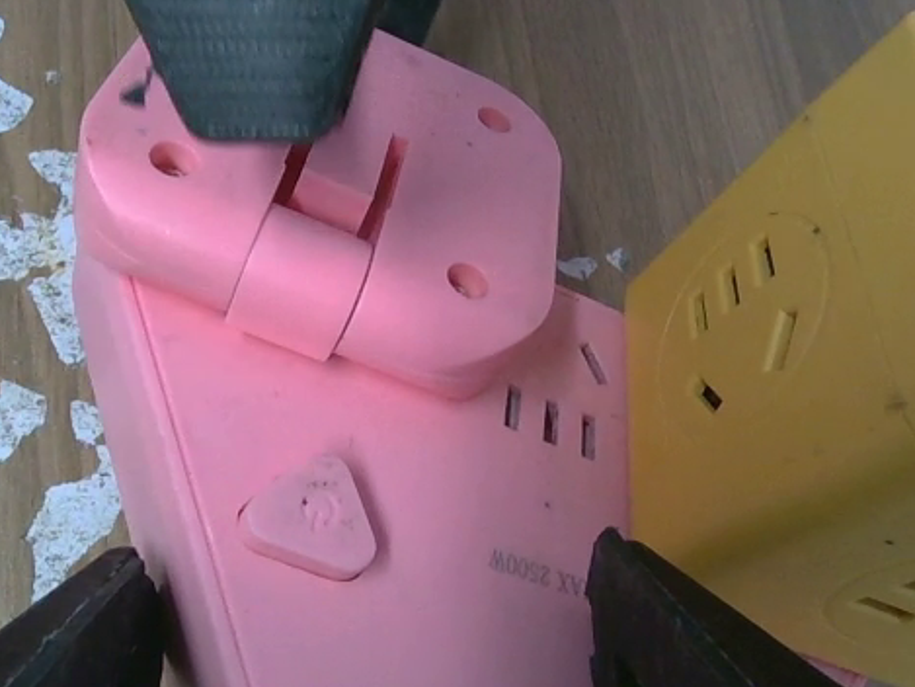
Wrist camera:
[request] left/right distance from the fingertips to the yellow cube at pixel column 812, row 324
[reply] It's 2.0 in right.
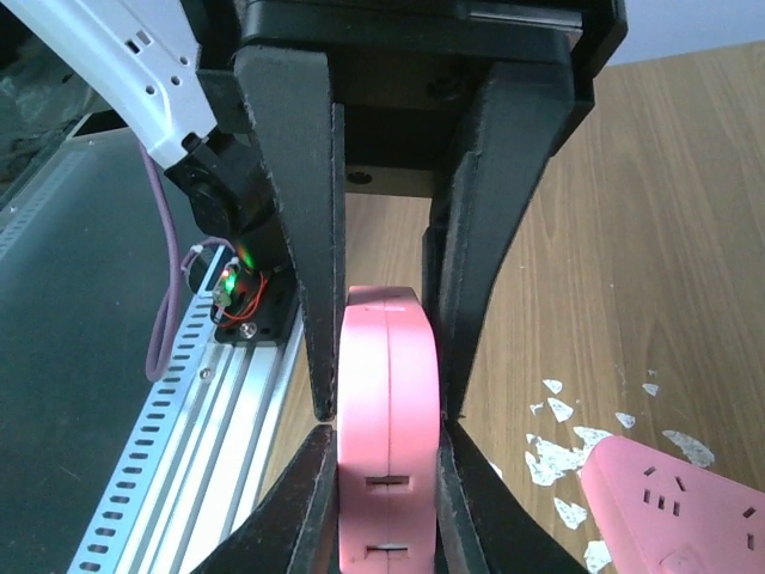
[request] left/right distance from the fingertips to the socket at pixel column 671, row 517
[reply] It's 5.2 in right.
